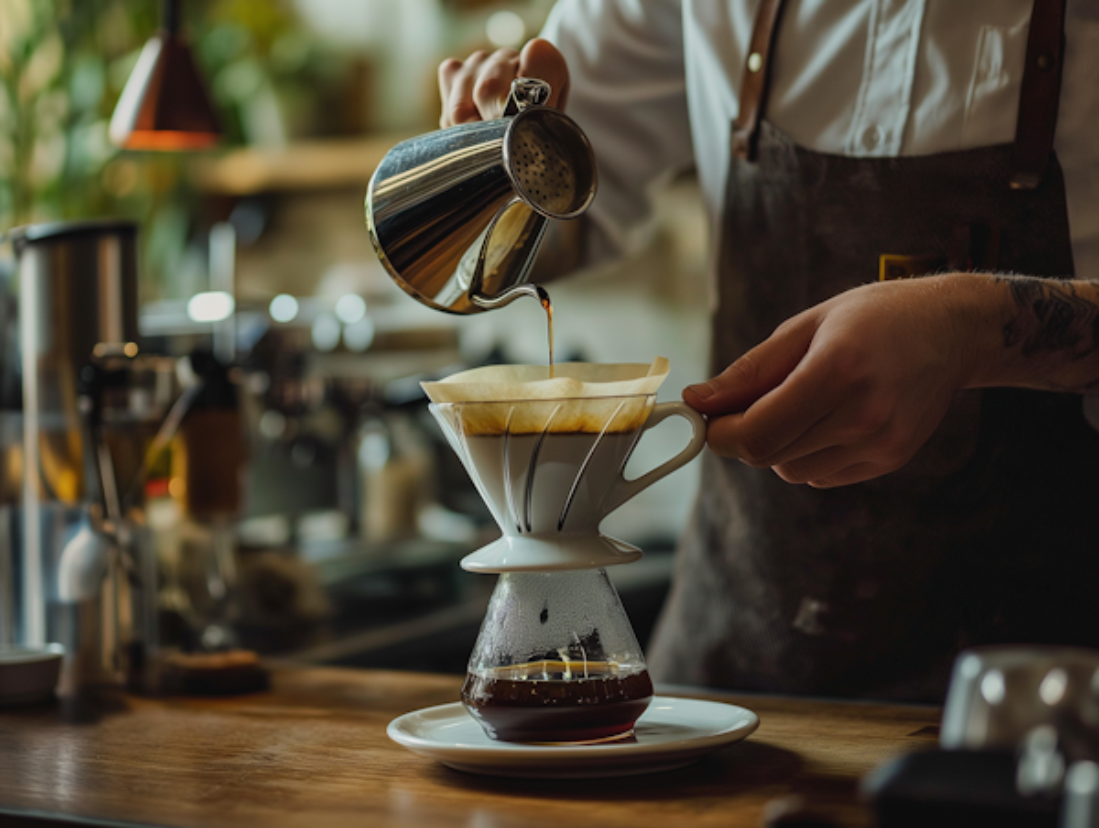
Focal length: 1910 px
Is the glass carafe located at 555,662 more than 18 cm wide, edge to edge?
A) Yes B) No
B)
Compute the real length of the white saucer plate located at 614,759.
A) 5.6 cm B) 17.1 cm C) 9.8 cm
B)
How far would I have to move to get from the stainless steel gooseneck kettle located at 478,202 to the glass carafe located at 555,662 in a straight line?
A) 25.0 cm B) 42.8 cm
A)
